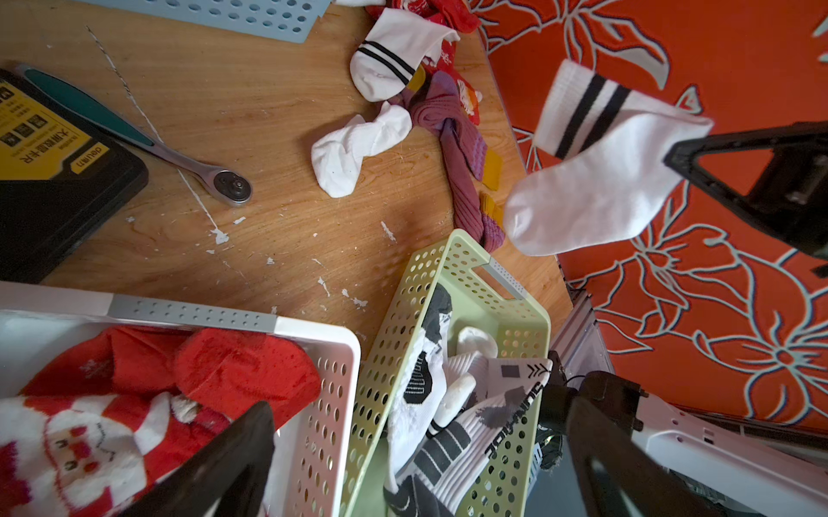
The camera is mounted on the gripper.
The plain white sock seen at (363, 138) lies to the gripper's left.
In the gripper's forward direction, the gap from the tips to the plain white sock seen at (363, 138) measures 28.4 centimetres.
